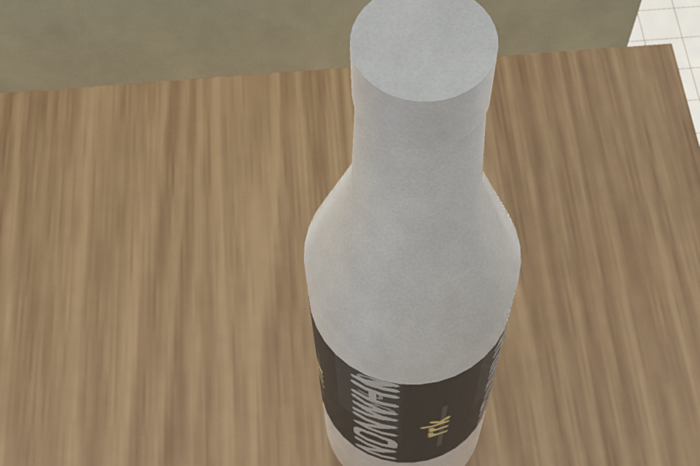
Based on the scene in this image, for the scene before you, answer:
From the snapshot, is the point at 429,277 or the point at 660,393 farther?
the point at 660,393

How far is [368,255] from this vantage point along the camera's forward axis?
0.890ft

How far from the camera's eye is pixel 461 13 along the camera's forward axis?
226 mm

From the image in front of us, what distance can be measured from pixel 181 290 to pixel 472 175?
0.228 m

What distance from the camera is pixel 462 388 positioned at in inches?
12.76

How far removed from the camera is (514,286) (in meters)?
0.297

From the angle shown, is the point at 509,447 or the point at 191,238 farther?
the point at 191,238

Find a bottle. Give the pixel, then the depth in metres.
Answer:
(413, 243), 0.264 metres

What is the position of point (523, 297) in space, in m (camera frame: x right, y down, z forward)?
(0.071, 0.026, 0.448)

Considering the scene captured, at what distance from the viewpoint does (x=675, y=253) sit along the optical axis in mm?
456

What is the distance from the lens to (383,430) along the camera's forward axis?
0.349 m

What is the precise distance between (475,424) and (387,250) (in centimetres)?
12.8

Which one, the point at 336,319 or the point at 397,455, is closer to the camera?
the point at 336,319

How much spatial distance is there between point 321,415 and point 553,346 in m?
0.096

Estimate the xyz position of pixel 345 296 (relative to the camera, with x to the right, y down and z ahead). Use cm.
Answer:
(-0.1, 1.7, 28.5)

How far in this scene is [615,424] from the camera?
1.384 ft

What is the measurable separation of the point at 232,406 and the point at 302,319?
46mm

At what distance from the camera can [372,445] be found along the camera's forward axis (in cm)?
36.7
